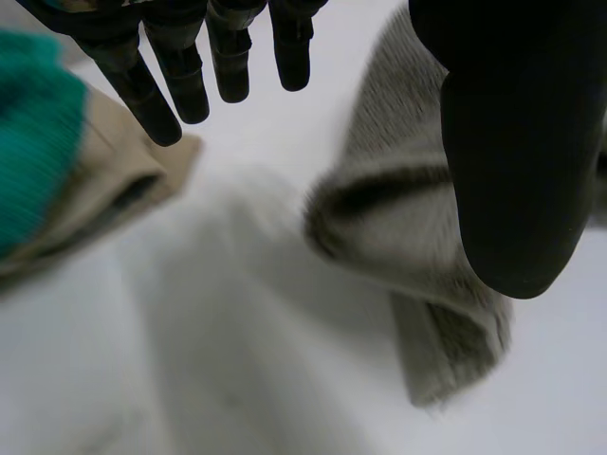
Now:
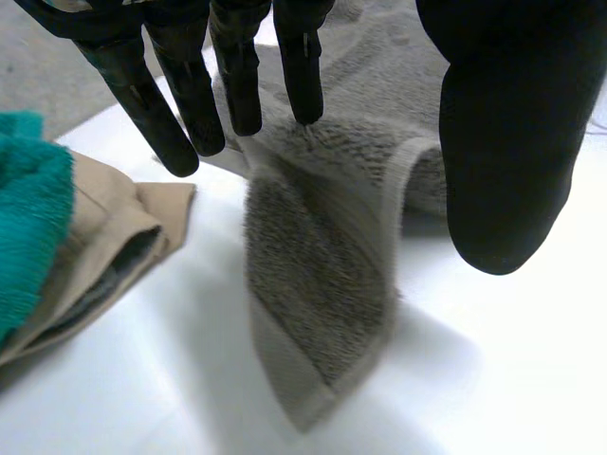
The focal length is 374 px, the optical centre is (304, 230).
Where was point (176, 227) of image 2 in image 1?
[176, 176]
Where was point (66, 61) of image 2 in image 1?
out of view
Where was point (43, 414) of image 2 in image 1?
[29, 323]
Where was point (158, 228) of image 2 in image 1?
[160, 174]
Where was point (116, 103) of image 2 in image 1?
hidden
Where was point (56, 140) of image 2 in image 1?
[72, 69]
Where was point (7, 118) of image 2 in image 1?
[26, 38]
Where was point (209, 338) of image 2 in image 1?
[190, 282]
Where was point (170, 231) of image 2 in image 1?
[170, 178]
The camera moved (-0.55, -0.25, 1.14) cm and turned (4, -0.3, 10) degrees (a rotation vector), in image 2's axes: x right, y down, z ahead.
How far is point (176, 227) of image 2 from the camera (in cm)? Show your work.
In image 1: (176, 176)
Lens distortion: small
With the camera's turn undone = (176, 176) rotated by (-4, 0.3, -10) degrees = (174, 225)
Disparity in x = 174 - 176 = -2 px, too small to triangulate
Depth by eye ~ 25.0 cm
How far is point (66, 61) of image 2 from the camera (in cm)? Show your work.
In image 1: out of view, so can't triangulate
Depth by eye ~ 53.4 cm
